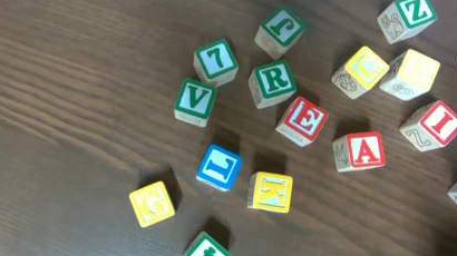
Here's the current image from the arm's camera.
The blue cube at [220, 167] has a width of 0.030 meters.
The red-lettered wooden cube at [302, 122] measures 0.032 meters across.
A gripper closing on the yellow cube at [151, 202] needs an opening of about 0.029 meters.
